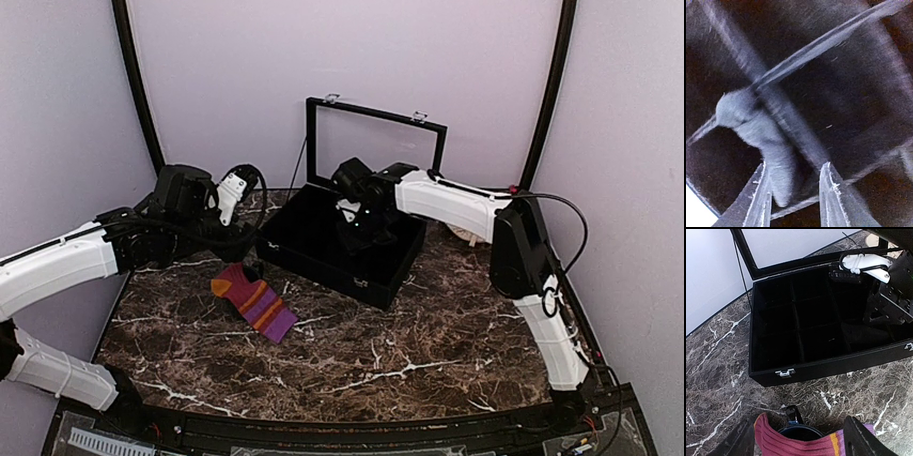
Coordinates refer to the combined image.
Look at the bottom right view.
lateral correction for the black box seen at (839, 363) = Right.
